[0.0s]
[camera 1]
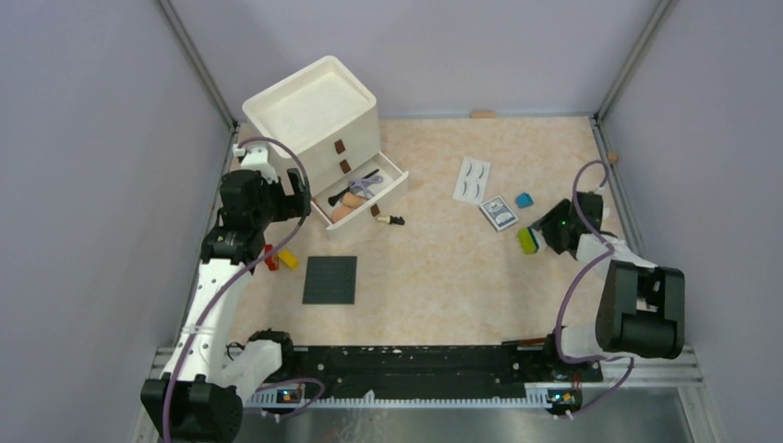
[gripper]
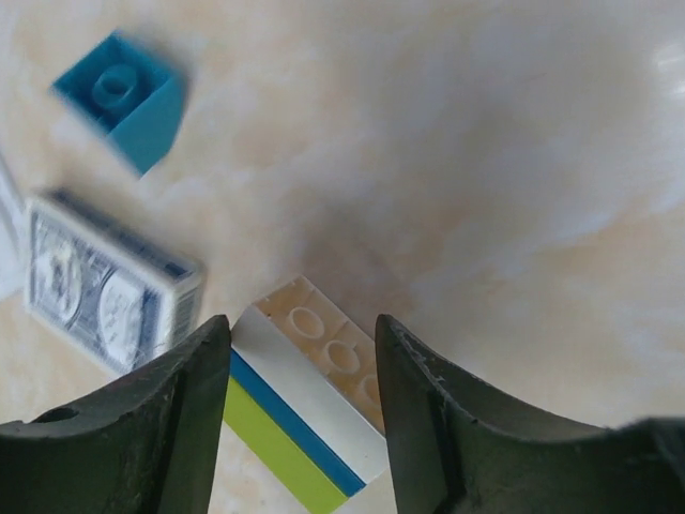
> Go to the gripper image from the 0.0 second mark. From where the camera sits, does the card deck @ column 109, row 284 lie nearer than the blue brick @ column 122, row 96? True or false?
False.
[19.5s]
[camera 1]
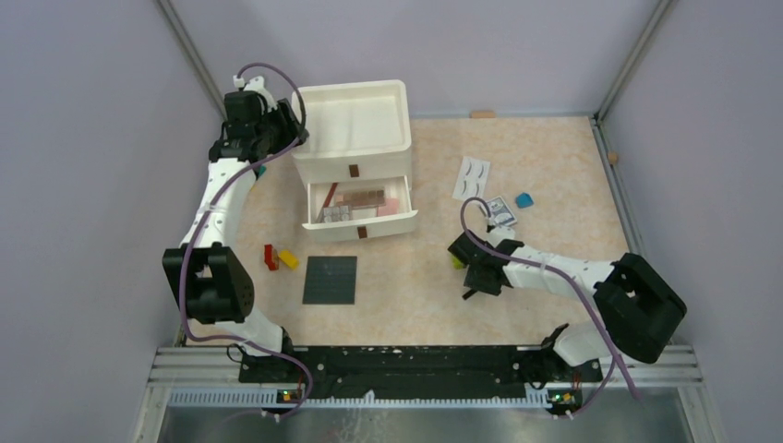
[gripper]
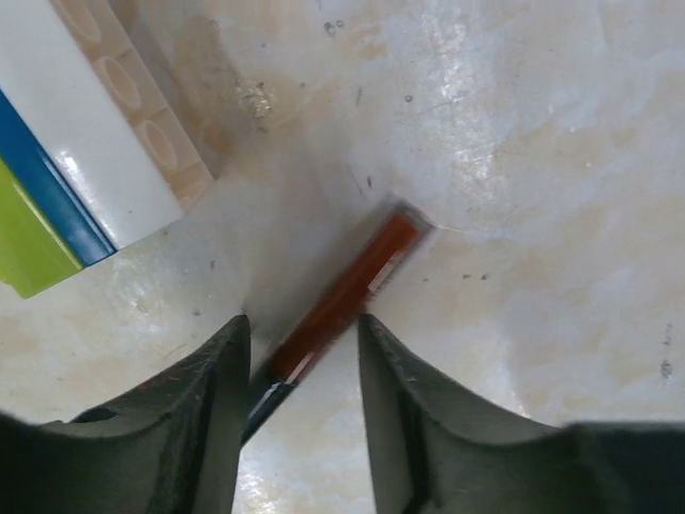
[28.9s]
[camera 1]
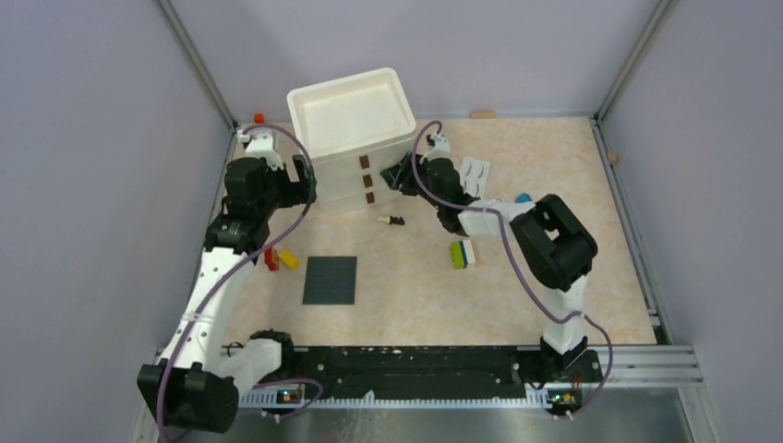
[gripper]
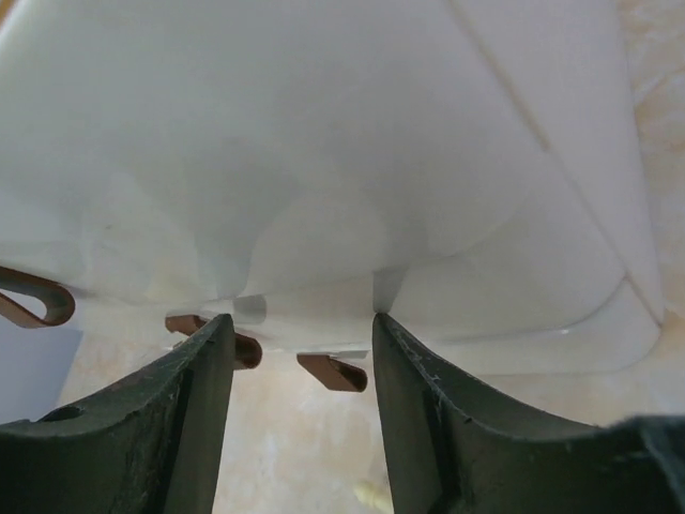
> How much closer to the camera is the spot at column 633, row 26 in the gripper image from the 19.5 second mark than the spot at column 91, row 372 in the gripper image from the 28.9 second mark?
385 millimeters.
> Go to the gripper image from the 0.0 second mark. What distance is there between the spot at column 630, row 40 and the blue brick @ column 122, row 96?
148 millimeters.
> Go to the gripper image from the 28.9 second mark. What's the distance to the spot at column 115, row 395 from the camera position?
80 millimeters.
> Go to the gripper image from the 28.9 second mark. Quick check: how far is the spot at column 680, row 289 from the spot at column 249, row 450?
264 millimeters.
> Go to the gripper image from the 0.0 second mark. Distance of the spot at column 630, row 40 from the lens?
111 millimeters.
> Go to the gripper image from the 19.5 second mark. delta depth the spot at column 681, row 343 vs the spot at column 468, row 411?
80 millimeters.
